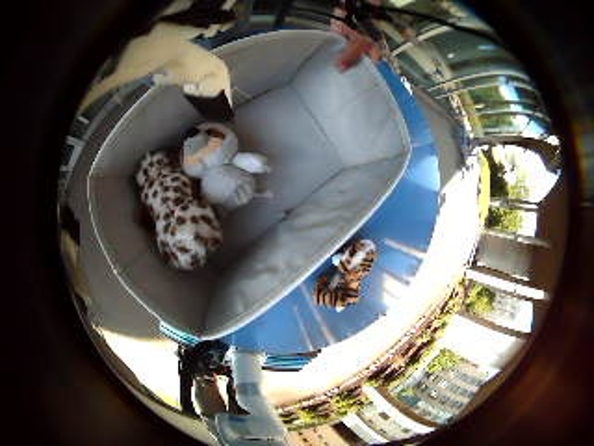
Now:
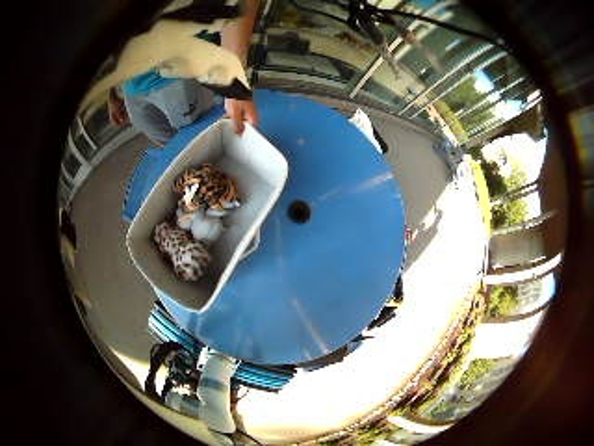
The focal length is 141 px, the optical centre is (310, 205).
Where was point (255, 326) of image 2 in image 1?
[299, 323]
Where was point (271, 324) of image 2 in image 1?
[316, 318]
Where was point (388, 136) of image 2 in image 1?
hidden
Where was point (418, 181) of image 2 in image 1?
hidden
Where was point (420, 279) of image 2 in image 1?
hidden
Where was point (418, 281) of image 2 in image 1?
hidden
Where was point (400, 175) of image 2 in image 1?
hidden
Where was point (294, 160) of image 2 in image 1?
hidden
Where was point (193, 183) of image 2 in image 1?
moved
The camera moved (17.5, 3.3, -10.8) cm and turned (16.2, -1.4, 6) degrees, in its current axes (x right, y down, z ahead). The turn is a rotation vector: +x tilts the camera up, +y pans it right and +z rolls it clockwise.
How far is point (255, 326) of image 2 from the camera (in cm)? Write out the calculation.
In image 1: (299, 323)
Lens distortion: too large to triangulate
Estimated depth ≈ 31.0 cm
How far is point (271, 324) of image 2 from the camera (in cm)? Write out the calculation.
In image 1: (316, 318)
Lens distortion: too large to triangulate
Estimated depth ≈ 32.8 cm
